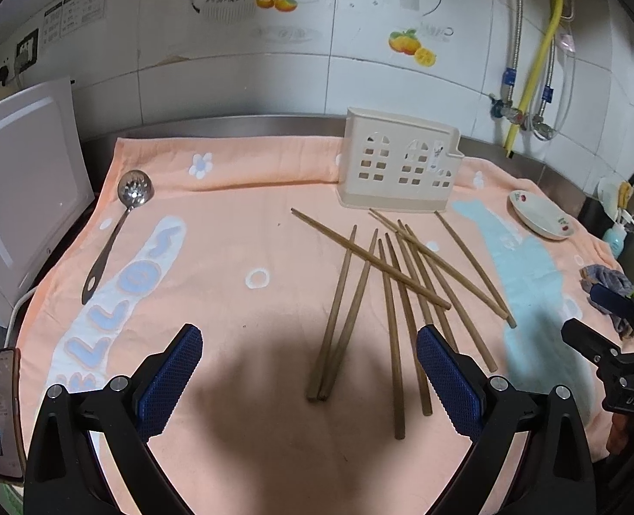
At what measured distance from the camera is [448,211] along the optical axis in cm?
43.0

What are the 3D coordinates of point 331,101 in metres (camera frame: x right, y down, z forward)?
(0.027, -0.268, 0.402)

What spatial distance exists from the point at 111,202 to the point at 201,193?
0.548ft

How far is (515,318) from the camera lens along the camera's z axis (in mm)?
252

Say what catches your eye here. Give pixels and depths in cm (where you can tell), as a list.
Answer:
- beige utensil holder (397, 168): 35.7 cm
- white microwave (13, 202)
- peach towel (229, 249): 30.1 cm
- phone (0, 413)
- metal slotted ladle (117, 228): 31.1 cm

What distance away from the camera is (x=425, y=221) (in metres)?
0.394

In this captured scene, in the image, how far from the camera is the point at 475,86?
39.2cm

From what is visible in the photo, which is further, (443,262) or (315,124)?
(315,124)

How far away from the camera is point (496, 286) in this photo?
291 mm

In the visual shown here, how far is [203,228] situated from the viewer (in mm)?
328

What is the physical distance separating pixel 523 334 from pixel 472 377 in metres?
0.257

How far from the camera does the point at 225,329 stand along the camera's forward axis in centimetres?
21.9

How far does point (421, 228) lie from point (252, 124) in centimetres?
31.2

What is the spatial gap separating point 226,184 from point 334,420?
14.67 inches

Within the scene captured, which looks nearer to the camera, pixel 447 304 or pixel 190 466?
pixel 190 466

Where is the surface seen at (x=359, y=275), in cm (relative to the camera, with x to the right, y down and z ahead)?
(4.6, 2.0, 28.8)

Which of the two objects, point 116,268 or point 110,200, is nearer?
point 116,268

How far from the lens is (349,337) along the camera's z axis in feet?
0.743
